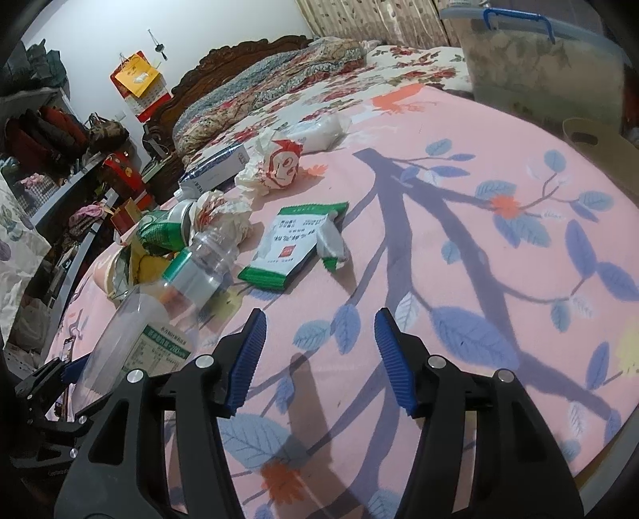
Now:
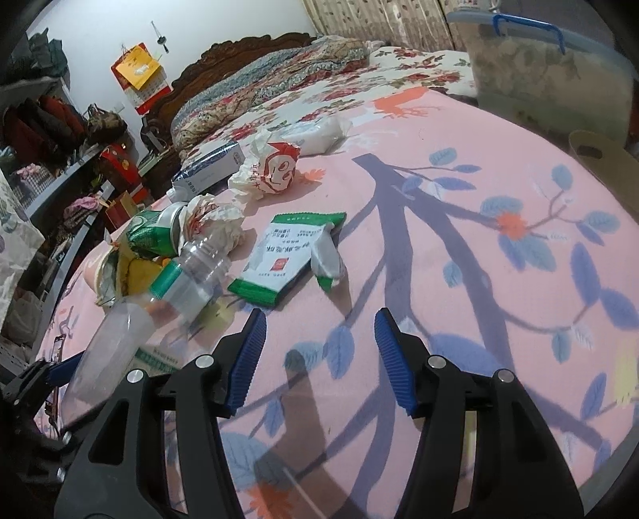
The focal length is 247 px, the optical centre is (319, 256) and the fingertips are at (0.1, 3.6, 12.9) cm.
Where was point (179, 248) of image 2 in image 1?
[189, 240]
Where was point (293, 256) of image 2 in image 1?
[300, 243]
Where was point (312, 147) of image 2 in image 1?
[314, 145]
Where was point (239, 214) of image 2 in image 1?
[246, 208]
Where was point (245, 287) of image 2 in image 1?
[255, 274]
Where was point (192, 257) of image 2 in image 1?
[203, 245]
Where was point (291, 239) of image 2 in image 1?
[297, 228]
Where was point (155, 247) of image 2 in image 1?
[166, 242]
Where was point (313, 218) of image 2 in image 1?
[317, 208]
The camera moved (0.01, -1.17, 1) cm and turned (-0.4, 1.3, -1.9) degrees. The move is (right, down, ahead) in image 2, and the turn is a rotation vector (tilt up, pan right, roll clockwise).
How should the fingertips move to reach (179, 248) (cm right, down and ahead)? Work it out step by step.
Match in image 1: (189, 240)
Lens distortion: too large to triangulate
Depth ~ 20.0 cm
Right of the camera ~ -12.9 cm
Down from the camera ~ -0.8 cm
Offset = (right, down, depth) - fingertips = (-12.9, -0.8, 20.0) - (0.1, 3.6, 12.9) = (-13.0, -4.4, 7.1) cm
Is that point where the fingertips would close? no
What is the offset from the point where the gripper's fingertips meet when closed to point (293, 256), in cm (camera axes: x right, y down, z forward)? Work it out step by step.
Match in image 1: (300, 243)
Lens distortion: small
With the camera's turn undone = (300, 243) rotated by (0.4, -1.3, 1.9) degrees = (295, 241)
Shift in y = 241 - 256 = -15 px
Pixels from centre = 241 - 256 = -15 px
Depth = (focal length * move down - pixels from centre * move ahead) / shift = (247 * (-1.17) - (-15) * 1) / (-15) = (-288.99 - (-15)) / (-15) = -273.99 / (-15) = 18.3 cm
Right of the camera = (x - centre x) * depth / focal length = (293 - 319) * 18.3 / 247 = -1.9 cm
Down from the camera = (y - centre y) * depth / focal length = (256 - 256) * 18.3 / 247 = 0.0 cm
Offset = (right, down, depth) - fingertips = (-1.9, 0.0, 18.3) - (0.1, 3.6, 12.9) = (-2.0, -3.6, 5.4) cm
Is that point where the fingertips would close? no
